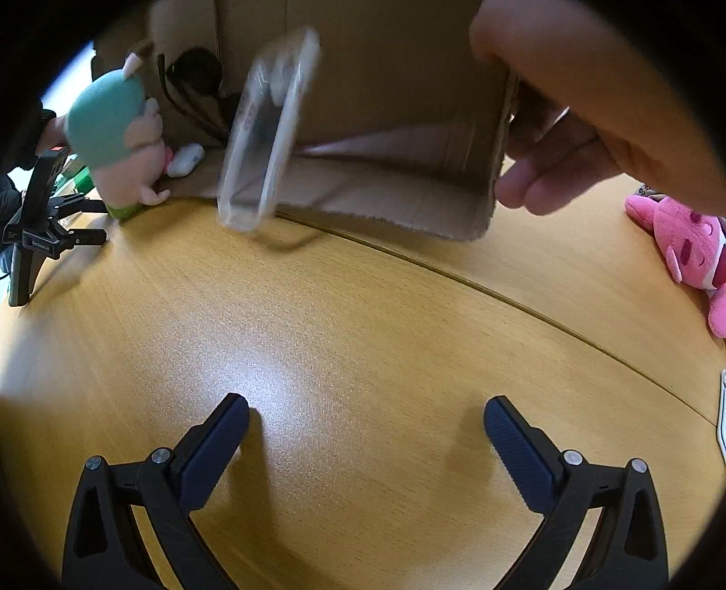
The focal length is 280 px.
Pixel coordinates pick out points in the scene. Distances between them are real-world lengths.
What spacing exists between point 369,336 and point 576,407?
0.352 feet

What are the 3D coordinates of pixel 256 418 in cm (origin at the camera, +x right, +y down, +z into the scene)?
(-4.5, 4.4, 10.4)

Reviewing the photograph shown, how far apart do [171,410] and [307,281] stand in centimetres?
9.8

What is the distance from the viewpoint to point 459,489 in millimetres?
85

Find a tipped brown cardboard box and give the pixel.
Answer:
[390, 136]

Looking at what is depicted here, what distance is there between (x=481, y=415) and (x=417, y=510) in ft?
0.152

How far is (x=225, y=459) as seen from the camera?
0.080 m

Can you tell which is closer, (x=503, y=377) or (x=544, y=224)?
(x=503, y=377)

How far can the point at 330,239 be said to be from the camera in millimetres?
166

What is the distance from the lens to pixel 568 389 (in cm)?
10.5

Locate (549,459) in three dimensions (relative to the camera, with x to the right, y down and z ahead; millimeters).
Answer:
(54, 43, 60)

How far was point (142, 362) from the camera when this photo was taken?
117mm

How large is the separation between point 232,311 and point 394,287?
8.6 centimetres

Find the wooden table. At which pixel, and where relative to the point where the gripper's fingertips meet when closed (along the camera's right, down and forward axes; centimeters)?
(345, 327), offset (-1.0, -2.9, -0.1)

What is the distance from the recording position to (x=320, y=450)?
0.095m

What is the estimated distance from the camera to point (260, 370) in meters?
0.116

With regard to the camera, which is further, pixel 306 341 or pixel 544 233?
pixel 544 233

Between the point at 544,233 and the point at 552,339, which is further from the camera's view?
the point at 544,233

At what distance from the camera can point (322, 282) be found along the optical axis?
0.145m
